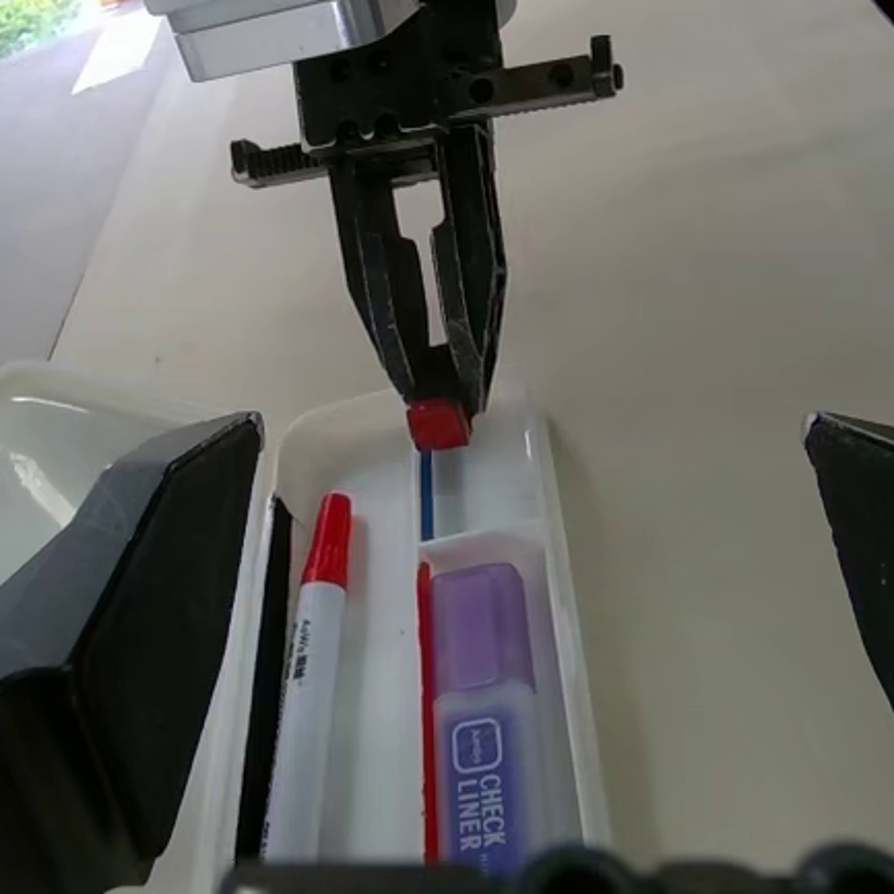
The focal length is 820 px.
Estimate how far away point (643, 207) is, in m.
0.31
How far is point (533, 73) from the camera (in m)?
0.19
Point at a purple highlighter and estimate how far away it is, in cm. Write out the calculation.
Location: (484, 709)
Edge pixels: (434, 722), (535, 717)
Apparent size = sqrt((535 - 434)^2 + (722 - 717)^2) = 101 px
Actual size ≈ 2.4 cm
Depth = focal length * actual size / apparent size = 820 * 2.4 / 101 = 19.5 cm
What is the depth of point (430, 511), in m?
0.25
